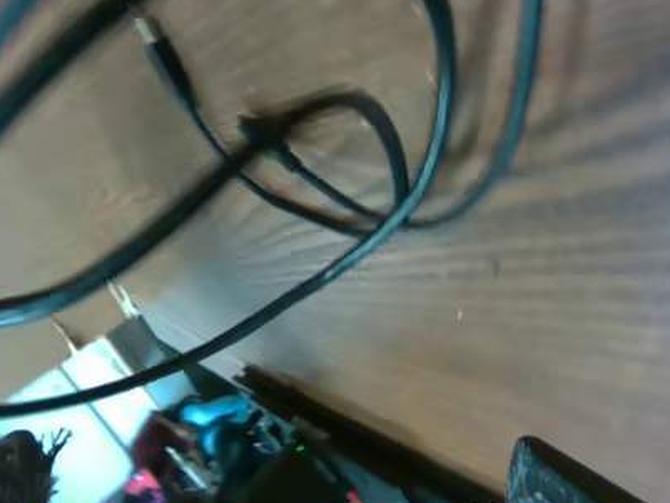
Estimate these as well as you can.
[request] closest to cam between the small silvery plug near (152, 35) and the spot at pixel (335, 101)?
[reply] The spot at pixel (335, 101).
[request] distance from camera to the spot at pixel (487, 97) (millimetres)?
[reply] 149 millimetres.
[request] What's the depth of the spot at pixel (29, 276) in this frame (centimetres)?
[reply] 77.0 centimetres.
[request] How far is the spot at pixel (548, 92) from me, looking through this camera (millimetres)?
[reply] 136 millimetres.
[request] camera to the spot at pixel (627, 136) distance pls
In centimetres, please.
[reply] 13.0 centimetres.
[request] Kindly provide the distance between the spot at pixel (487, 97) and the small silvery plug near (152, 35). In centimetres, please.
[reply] 18.0 centimetres.
